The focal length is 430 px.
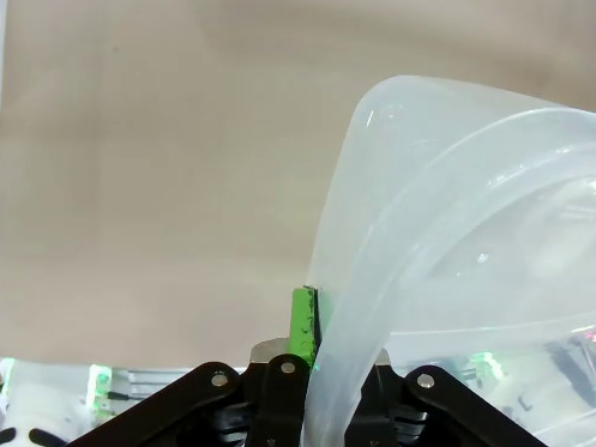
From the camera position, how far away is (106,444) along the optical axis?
3.11 inches

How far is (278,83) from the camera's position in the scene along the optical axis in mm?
326

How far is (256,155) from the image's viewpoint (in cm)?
35.2

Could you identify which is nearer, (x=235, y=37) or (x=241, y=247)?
(x=235, y=37)

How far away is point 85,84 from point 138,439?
29.0 centimetres

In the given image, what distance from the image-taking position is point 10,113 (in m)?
0.29

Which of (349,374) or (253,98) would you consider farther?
(253,98)

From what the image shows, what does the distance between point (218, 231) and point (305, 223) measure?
7.8cm

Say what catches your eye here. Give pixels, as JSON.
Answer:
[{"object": "big tub", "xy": [486, 219]}]

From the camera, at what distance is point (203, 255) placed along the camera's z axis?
39.0cm

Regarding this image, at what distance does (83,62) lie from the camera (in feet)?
0.94

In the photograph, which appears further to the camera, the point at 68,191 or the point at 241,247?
the point at 241,247

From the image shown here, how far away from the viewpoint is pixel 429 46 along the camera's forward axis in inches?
13.05

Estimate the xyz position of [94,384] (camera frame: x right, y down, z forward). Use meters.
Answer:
(-0.303, 0.241, 0.571)

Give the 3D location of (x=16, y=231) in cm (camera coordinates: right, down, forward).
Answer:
(-25.7, 0.9, 34.0)

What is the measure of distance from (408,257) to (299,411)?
0.04m

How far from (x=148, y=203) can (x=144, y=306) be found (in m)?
0.12

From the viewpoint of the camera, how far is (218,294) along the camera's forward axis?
0.42 metres
